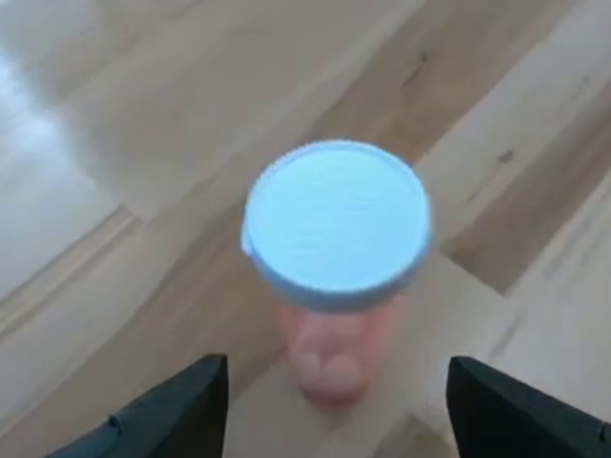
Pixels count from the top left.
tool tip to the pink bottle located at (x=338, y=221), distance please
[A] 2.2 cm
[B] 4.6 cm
B
